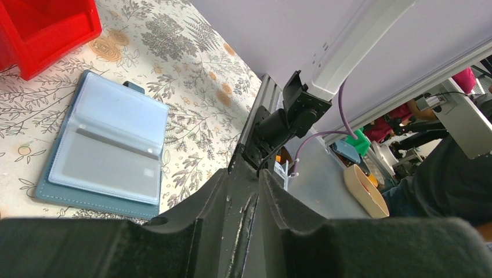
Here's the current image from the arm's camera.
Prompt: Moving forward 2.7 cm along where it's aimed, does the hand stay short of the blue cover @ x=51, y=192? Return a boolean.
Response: false

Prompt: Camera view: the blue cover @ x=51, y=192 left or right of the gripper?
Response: left

